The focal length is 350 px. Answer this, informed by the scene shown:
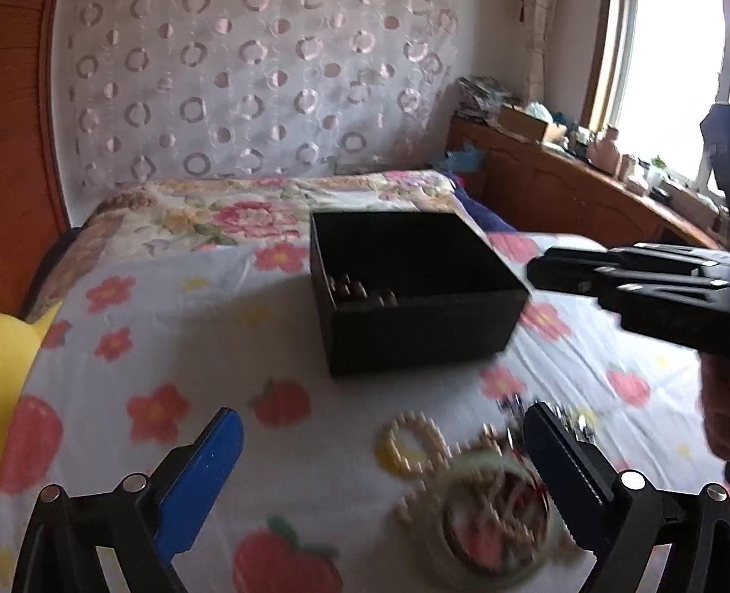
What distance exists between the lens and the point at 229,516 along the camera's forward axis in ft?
0.433

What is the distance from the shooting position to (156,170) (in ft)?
5.337

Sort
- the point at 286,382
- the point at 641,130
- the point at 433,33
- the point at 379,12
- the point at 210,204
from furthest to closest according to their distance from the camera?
the point at 433,33 > the point at 379,12 > the point at 641,130 > the point at 210,204 > the point at 286,382

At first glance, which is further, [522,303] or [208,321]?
[208,321]

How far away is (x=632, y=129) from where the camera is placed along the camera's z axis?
1329 mm

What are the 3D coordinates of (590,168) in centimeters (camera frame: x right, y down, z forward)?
(103.9, -61.1, 129.7)

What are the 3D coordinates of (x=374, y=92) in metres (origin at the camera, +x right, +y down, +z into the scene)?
(0.040, -1.192, 1.791)

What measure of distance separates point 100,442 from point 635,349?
1.394 ft

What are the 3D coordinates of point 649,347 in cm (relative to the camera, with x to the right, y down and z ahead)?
(28.2, 4.8, 25.8)

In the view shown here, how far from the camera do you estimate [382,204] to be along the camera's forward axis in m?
1.163

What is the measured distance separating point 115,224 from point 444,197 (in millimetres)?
1116

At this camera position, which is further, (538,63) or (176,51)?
(538,63)

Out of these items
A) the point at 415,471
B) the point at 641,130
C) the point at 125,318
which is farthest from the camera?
the point at 641,130

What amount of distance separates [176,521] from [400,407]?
15.2 centimetres

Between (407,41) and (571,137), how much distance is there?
1081mm

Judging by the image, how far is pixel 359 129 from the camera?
1.914m

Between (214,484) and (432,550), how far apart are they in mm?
107

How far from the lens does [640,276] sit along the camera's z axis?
12.1 cm

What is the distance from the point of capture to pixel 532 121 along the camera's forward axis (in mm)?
1483

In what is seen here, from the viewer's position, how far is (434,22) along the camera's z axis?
158.3 cm

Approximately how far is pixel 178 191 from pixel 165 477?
1236mm

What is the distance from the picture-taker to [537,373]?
0.224 meters

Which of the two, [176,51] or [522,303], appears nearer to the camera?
[522,303]
